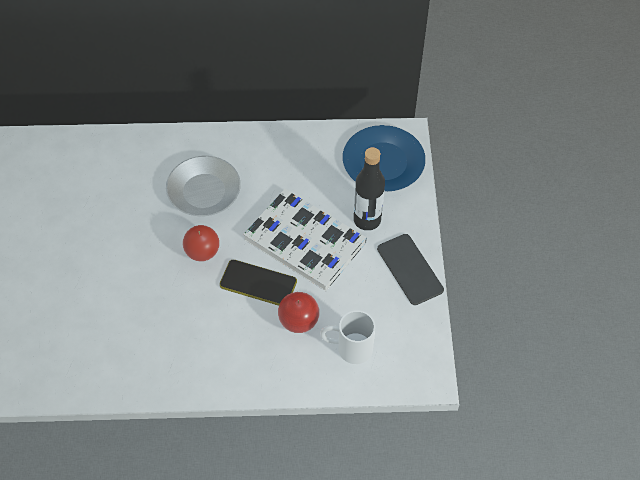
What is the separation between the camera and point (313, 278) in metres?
2.166

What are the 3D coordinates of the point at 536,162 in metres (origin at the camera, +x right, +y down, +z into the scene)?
(0.692, -0.248, 3.383)

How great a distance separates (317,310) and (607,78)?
1908 mm

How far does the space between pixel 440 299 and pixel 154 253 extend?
60.4cm

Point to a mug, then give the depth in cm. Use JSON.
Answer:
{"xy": [353, 331], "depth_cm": 211.0}

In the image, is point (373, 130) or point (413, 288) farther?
point (373, 130)

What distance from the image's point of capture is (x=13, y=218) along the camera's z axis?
2.265 metres

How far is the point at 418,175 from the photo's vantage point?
2.315 m

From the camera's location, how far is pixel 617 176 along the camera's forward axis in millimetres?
3355

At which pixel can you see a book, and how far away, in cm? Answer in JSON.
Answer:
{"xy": [305, 239], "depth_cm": 221.6}

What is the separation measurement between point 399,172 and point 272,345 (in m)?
0.504

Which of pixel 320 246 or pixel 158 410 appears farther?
pixel 320 246

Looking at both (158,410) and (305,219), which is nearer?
(158,410)

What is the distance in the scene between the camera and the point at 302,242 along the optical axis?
2.212 metres

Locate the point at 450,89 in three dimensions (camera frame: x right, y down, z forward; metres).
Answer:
(0.437, -0.504, 3.545)

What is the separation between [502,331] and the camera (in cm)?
305.3

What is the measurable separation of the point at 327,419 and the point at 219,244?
2.903 feet

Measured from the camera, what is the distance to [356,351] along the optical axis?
2039 millimetres

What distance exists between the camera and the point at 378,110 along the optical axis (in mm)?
2736
